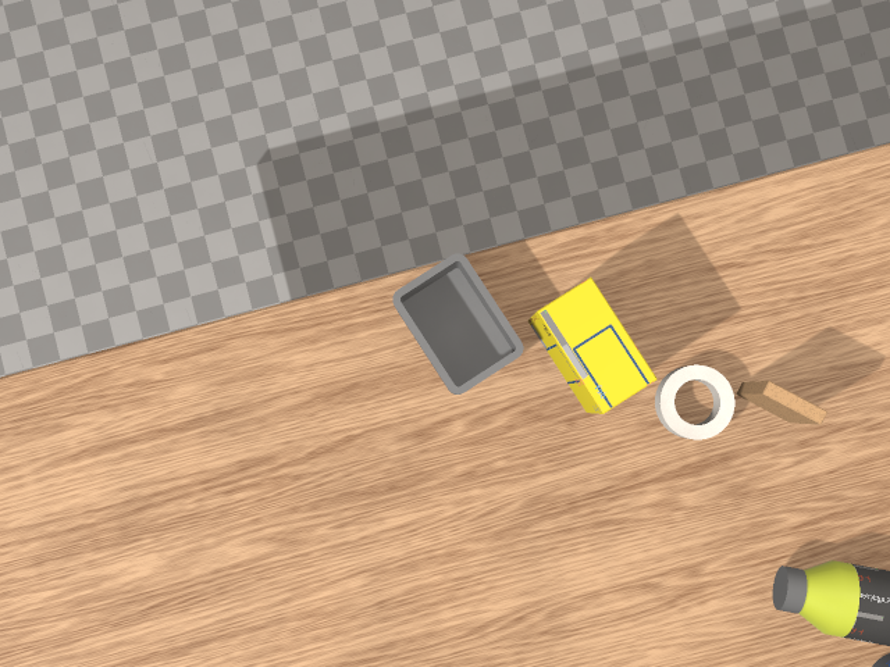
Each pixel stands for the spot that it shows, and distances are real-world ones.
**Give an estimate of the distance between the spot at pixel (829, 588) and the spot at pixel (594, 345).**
About 230 millimeters

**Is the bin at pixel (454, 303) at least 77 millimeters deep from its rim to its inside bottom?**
No

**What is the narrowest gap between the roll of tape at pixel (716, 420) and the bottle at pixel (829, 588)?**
About 99 millimeters

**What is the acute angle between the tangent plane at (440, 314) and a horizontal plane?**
About 0 degrees

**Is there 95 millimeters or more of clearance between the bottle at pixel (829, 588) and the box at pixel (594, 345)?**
Yes

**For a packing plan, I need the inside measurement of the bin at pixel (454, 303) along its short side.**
About 49 millimeters

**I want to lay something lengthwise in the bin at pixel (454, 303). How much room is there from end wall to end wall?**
About 73 millimeters

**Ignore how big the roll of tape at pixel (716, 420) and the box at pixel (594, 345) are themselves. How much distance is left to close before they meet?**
About 17 millimeters

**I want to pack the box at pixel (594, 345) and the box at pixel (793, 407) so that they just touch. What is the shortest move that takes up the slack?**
About 73 millimeters

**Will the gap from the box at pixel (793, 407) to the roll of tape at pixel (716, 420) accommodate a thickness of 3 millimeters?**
Yes

